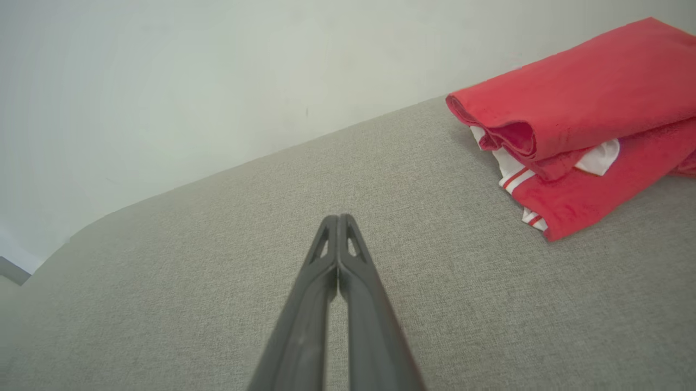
### The surface at [526, 177] and the surface at [499, 32]: which of them is farther from the lens?
A. the surface at [499, 32] B. the surface at [526, 177]
A.

### Check: the surface at [611, 210] nearer than 0.3 metres to camera?
A. Yes B. No
A.

### How much farther off is the surface at [283, 49] than the surface at [55, 309]?
A. 0.10 metres B. 0.20 metres C. 0.91 metres D. 0.43 metres
B.

### What's the depth of the surface at [410, 113] in this frame?
A. 0.19 metres B. 0.38 metres
B.

